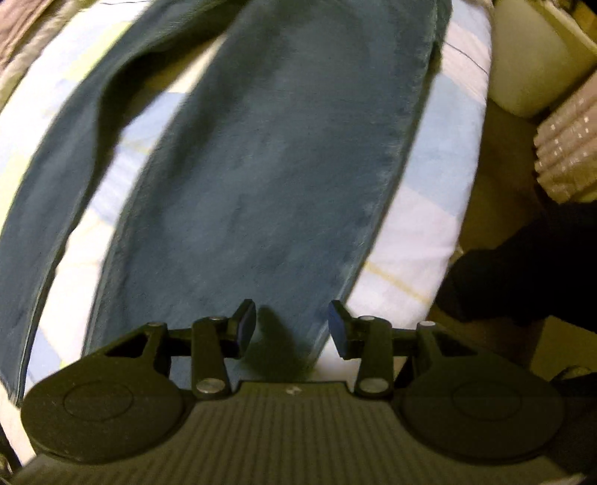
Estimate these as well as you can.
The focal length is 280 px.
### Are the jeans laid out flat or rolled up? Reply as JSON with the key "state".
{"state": "laid out flat"}

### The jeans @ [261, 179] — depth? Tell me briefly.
About 19.6 centimeters from the camera.

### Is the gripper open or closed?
The gripper is open.

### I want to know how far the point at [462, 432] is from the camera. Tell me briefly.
Roughly 4.2 centimeters.

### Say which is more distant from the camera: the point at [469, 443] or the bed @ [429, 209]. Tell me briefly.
The bed @ [429, 209], I'd say.

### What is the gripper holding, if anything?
Nothing

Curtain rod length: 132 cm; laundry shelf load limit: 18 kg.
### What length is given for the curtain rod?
132 cm

